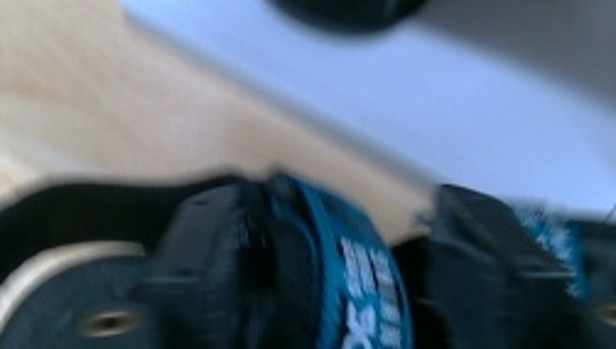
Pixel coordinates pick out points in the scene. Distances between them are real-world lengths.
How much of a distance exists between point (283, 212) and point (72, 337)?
4.4cm

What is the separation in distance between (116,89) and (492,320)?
197 millimetres

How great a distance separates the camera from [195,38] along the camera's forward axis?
23.3cm

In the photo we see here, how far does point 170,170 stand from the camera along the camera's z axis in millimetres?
205

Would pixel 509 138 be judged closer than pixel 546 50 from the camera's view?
Yes

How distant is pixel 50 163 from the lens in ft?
0.691

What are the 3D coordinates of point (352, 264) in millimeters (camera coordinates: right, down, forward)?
(7, 15, 91)

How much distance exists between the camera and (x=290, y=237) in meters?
0.093

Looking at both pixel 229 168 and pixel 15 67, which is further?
pixel 15 67

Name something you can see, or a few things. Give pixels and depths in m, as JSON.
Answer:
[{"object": "teal strap", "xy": [361, 325], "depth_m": 0.085}]

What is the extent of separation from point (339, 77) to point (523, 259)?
0.489 feet

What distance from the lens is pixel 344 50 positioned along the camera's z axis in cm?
22.2

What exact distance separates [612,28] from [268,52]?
0.456 ft

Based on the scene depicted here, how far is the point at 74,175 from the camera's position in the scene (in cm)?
20.7

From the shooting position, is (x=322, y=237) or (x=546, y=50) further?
(x=546, y=50)

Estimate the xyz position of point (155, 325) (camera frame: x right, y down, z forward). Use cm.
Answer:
(-1.8, 1.8, 6.3)

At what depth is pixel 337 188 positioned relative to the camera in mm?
195

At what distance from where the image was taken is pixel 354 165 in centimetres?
20.1
